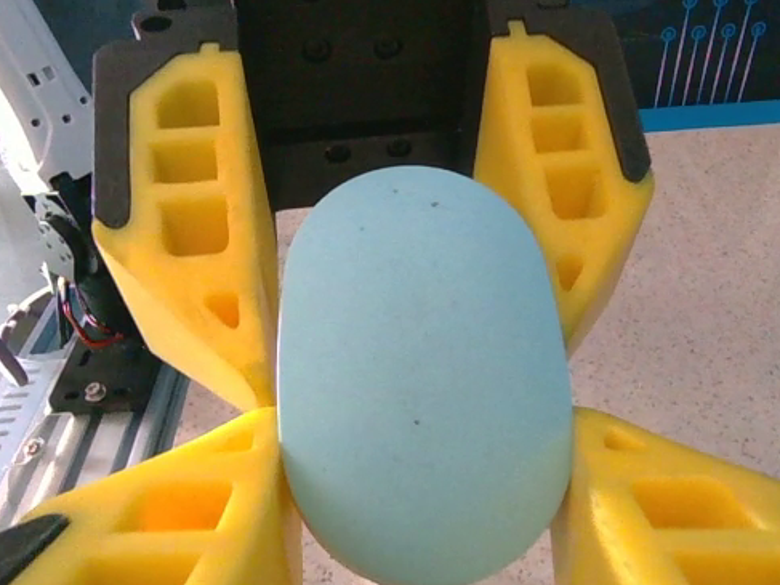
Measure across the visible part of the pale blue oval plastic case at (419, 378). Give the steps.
Real size ≈ 3.9 cm
Edge pixels: (277, 378), (567, 378)
Apparent size = 567 - 277 = 290 px
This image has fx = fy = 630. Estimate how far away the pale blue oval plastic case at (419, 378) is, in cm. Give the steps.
Distance from the camera = focal length * real size / apparent size = 630 * 3.9 / 290 = 8.5 cm
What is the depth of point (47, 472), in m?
0.41
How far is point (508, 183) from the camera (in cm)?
11.8
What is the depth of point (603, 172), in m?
0.11
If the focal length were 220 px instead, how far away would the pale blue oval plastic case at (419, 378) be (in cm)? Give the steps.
Distance from the camera = focal length * real size / apparent size = 220 * 3.9 / 290 = 3.0 cm
